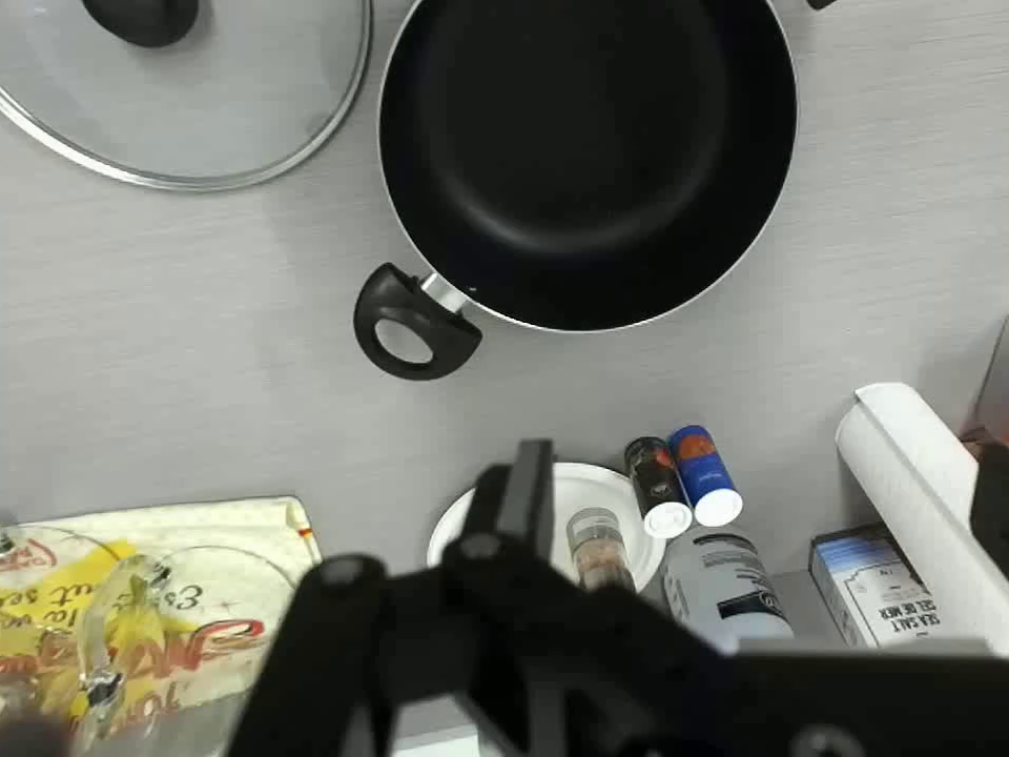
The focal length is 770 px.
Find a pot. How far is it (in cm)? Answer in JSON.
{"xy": [589, 158], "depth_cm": 53.0}
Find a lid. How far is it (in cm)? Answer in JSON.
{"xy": [238, 115], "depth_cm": 49.4}
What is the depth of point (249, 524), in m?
0.655
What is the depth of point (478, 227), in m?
0.532
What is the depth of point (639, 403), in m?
0.666
